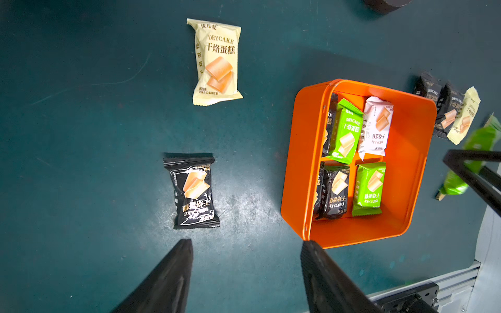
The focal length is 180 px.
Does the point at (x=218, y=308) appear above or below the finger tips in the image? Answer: below
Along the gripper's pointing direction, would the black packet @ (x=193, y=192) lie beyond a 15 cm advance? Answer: no
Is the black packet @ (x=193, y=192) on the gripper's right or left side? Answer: left
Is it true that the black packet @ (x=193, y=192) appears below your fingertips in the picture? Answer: no
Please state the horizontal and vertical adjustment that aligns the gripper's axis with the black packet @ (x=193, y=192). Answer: 5.9 cm left; 3.4 cm down
